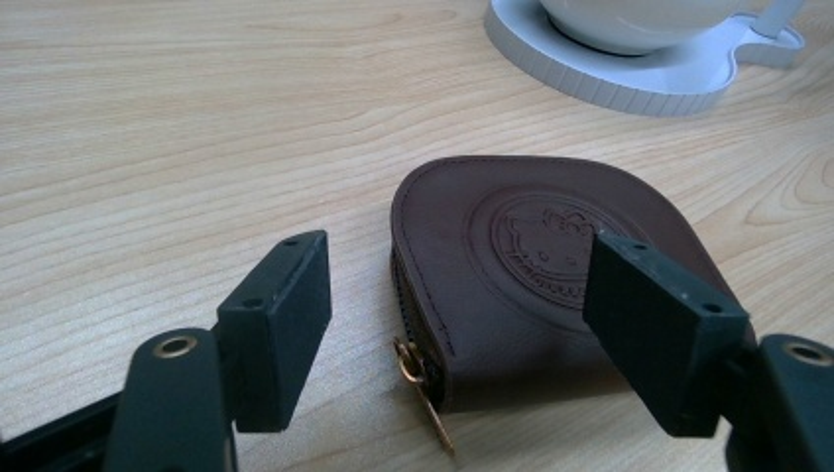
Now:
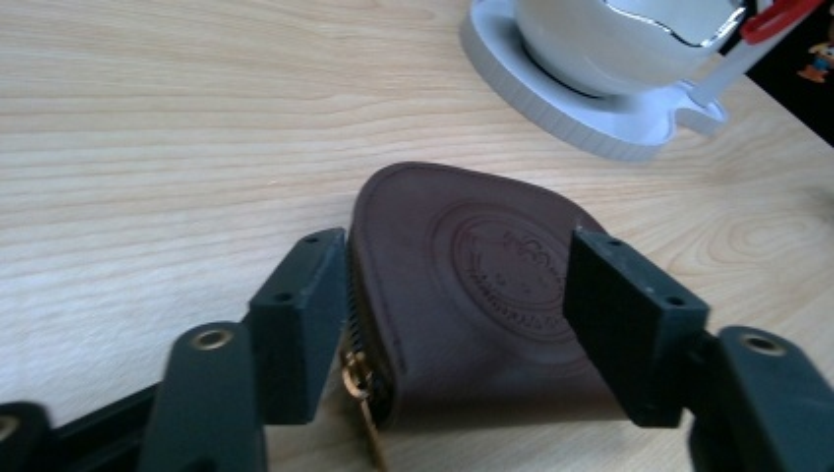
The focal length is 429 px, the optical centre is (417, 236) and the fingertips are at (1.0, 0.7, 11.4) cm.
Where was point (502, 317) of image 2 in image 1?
[547, 292]
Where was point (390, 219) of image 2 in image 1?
[426, 215]
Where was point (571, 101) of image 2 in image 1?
[610, 65]
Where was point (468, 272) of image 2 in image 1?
[508, 254]
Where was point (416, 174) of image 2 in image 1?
[449, 168]
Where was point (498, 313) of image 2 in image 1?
[543, 289]
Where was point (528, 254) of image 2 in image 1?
[571, 227]
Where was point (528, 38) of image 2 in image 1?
[554, 13]
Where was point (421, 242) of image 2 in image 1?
[459, 232]
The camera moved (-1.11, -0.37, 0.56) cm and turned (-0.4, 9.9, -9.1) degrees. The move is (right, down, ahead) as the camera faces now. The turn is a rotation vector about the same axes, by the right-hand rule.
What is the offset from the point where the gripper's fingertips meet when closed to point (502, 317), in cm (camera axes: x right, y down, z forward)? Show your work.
Same point in image 1: (547, 292)
Lens distortion: small
Corrected for the turn = (547, 292) rotated by (0.4, -9.9, 9.1) degrees = (460, 301)
Shift in x = 460 - 502 = -42 px
Pixels from centre = 460 - 417 = 43 px
Depth = (focal length * move right - pixels from centre * move ahead) / shift = (429 * (-1.11) - 43 * 0.56) / (-42) = (-476.19 - 24.08) / (-42) = -500.27 / (-42) = 11.9 cm
Right of the camera = (x - centre x) * depth / focal length = (502 - 417) * 11.9 / 429 = 2.4 cm
Down from the camera = (y - centre y) * depth / focal length = (317 - 236) * 11.9 / 429 = 2.2 cm
Offset = (right, down, depth) - fingertips = (2.4, 2.2, 11.9) - (1.0, 0.7, 11.4) = (1.4, 1.5, 0.5) cm
Between the fingers? maybe
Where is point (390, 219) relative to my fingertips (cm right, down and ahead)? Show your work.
Same point in image 1: (426, 215)
Lens distortion: small
Corrected for the turn = (426, 215) rotated by (0.4, -9.9, 9.1) degrees = (355, 208)
Shift in x = 355 - 390 = -35 px
Pixels from centre = 355 - 417 = -62 px
Depth = (focal length * move right - pixels from centre * move ahead) / shift = (429 * (-1.11) - (-62) * 0.56) / (-35) = (-476.19 - (-34.72)) / (-35) = -441.47 / (-35) = 12.6 cm
Right of the camera = (x - centre x) * depth / focal length = (390 - 417) * 12.6 / 429 = -0.8 cm
Down from the camera = (y - centre y) * depth / focal length = (219 - 236) * 12.6 / 429 = -0.5 cm
Offset = (right, down, depth) - fingertips = (-0.8, -0.5, 12.6) - (1.0, 0.7, 11.4) = (-1.8, -1.2, 1.2) cm
Between the fingers? no
